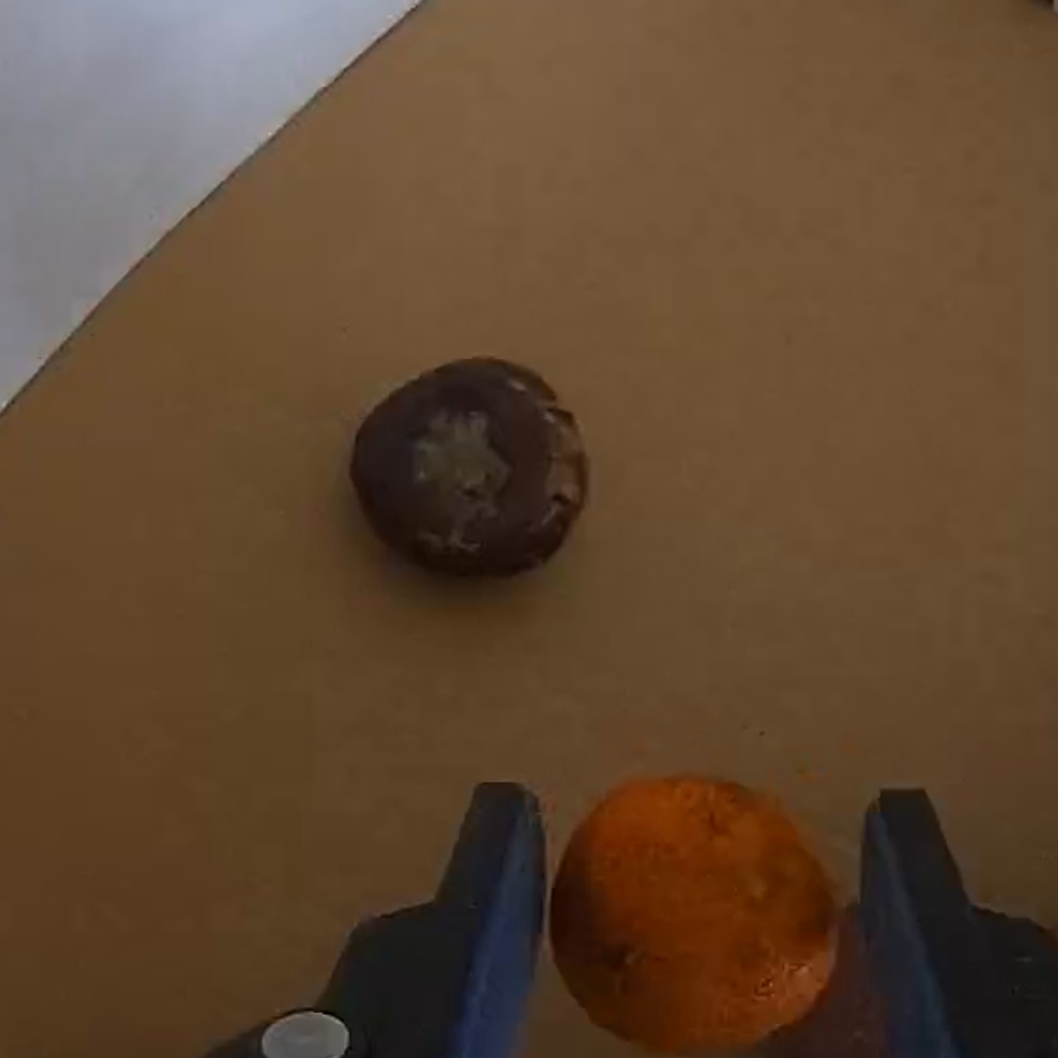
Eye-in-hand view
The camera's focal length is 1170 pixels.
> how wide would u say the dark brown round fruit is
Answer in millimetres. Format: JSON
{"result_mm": 43}
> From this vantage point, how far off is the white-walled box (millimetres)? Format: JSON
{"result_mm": 166}
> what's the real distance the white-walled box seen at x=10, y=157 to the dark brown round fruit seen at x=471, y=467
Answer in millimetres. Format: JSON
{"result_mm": 98}
